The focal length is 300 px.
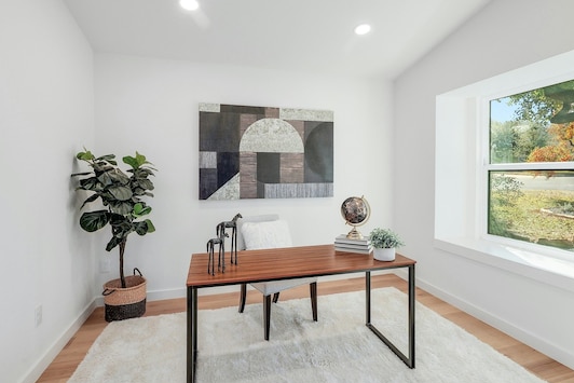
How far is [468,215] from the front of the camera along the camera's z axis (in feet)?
10.4

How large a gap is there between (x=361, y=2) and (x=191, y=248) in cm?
269

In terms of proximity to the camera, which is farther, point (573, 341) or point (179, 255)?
point (179, 255)

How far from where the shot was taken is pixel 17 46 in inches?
67.3

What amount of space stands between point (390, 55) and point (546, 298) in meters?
2.52

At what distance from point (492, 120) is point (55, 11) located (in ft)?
12.5

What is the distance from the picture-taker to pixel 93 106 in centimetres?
282

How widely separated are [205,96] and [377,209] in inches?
93.3

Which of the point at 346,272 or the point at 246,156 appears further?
the point at 246,156

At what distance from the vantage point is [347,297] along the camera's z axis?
9.86 ft

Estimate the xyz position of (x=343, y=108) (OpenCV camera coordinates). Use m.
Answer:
(0.67, -0.97, 3.53)

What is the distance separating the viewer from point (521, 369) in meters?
1.85

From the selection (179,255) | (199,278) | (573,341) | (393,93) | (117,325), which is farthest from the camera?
(393,93)

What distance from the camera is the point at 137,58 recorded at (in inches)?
115

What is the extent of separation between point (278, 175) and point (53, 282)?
208 cm

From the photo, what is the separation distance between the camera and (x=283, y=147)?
10.7 ft

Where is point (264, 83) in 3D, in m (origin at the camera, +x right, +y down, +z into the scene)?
(-0.23, -1.16, 3.26)

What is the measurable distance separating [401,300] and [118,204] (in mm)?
2708

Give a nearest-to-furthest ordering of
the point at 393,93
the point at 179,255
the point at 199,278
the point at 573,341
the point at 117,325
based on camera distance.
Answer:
the point at 199,278
the point at 573,341
the point at 117,325
the point at 179,255
the point at 393,93

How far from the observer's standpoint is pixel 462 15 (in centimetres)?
257

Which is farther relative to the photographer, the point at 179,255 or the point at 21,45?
the point at 179,255

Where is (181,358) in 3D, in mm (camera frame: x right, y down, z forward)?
(-706, 1128, 2023)

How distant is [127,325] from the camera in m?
2.50
